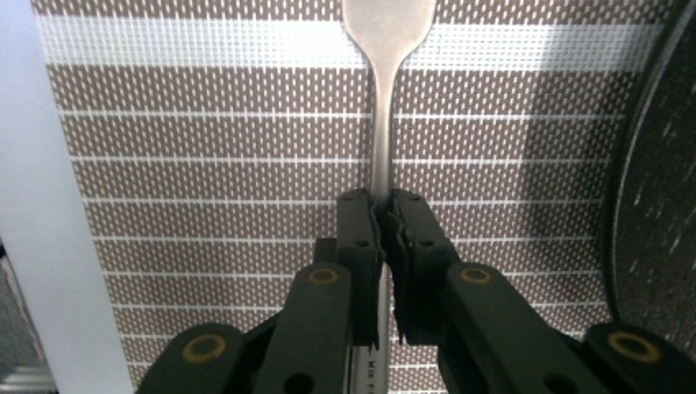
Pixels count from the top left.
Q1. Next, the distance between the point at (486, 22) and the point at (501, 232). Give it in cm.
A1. around 6.2 cm

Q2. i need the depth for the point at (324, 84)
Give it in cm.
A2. around 9.6 cm

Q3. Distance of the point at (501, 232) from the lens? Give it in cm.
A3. around 11.4 cm

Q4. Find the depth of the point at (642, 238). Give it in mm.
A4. around 94 mm

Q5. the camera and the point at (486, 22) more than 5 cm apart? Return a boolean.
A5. true

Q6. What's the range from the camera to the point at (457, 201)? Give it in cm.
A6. around 10.9 cm

